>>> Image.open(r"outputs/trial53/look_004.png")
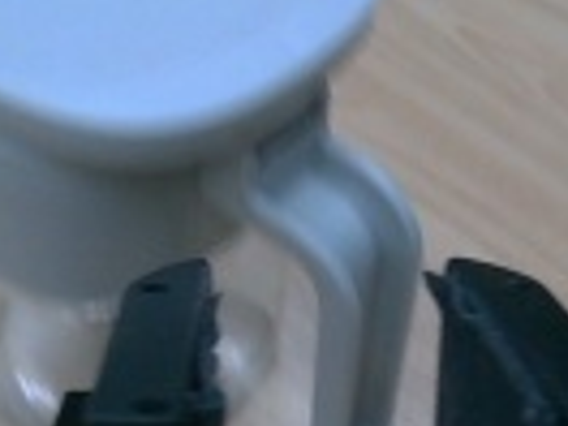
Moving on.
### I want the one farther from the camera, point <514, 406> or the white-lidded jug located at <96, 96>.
the white-lidded jug located at <96, 96>

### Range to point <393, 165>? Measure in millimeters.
approx. 296 mm

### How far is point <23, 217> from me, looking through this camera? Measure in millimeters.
approx. 152 mm

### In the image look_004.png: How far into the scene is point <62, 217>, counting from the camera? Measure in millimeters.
approx. 151 mm

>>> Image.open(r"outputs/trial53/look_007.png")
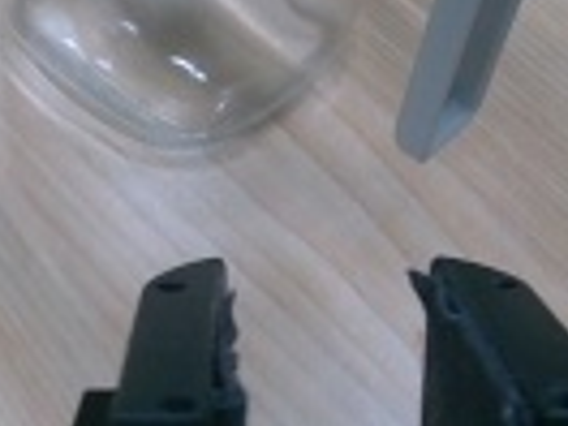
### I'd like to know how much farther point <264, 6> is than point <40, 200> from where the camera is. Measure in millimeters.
approx. 46 mm

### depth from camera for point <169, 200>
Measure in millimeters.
approx. 200 mm

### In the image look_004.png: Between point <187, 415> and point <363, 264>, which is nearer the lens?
point <187, 415>

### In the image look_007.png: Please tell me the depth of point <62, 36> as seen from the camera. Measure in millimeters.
approx. 220 mm

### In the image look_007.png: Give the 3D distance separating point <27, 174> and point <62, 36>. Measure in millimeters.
approx. 40 mm

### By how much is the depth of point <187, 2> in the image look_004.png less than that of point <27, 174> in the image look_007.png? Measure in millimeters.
44 mm

